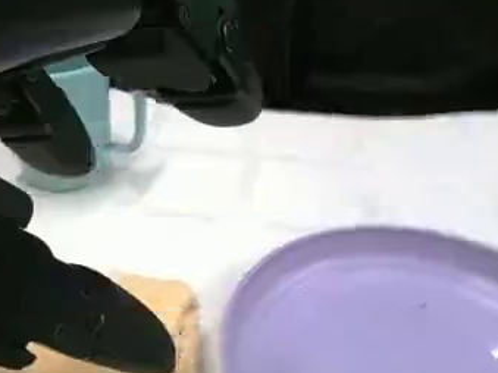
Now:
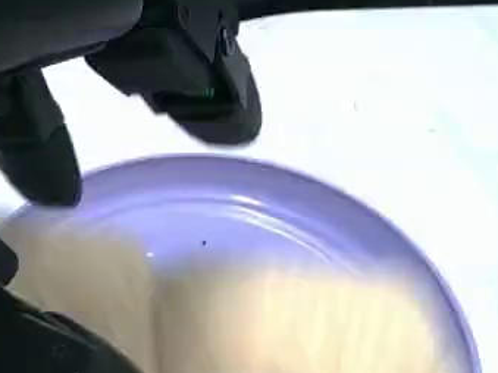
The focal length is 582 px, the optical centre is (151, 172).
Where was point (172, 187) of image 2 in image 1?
[393, 254]
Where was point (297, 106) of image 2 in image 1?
out of view
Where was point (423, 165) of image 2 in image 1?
out of view
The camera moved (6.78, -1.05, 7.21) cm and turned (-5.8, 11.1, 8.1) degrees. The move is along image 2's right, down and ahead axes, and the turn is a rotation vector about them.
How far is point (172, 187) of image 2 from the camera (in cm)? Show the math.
Match in image 1: (393, 254)
Lens distortion: small
Without the rotation = (393, 254) rotated by (5.8, -11.1, -8.1) degrees = (273, 167)
Parallax in x = 273 − 172 = 101 px
Pixels from centre = 273 − 151 = 122 px
Depth = (focal length × move right − pixels from centre × move ahead) / parallax = (582 × 6.78 − 122 × 7.21) / 101 = (3945.96 − 879.62) / 101 = 3066.34 / 101 = 30.4 cm
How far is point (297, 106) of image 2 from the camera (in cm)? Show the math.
Match in image 1: out of view, so can't triangulate
Estimated depth ≈ 37.7 cm
